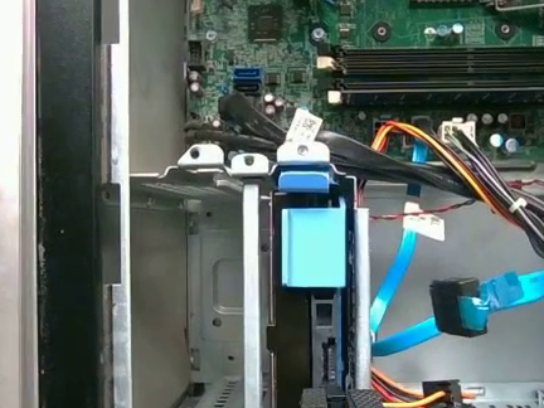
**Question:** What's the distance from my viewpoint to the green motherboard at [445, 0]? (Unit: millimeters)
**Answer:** Roughly 298 mm from the viewpoint.

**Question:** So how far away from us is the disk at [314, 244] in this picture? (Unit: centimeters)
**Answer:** The disk at [314, 244] sits about 16.4 cm away.

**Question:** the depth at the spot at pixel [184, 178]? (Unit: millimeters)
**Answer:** Approximately 179 mm.

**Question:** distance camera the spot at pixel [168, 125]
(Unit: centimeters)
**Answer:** The spot at pixel [168, 125] sits about 27.1 cm away.

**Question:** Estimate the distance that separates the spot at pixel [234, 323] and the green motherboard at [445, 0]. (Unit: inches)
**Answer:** Roughly 9.4 in in a straight line.

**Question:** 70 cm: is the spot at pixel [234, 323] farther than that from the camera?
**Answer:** no

